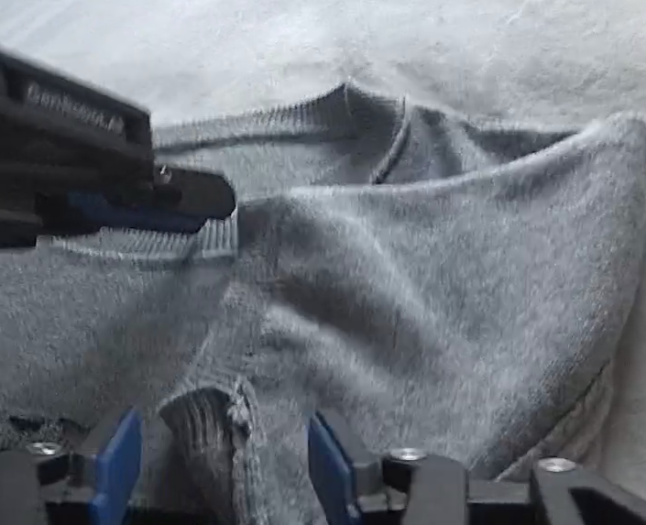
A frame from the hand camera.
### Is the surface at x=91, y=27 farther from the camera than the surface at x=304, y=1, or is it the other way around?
The surface at x=91, y=27 is further.

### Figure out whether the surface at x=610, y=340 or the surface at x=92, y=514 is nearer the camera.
The nearer one is the surface at x=92, y=514.

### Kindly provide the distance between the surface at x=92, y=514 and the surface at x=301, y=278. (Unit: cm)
11.0cm or so.

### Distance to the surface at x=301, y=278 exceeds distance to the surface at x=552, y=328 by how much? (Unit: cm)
Just about 2.8cm.

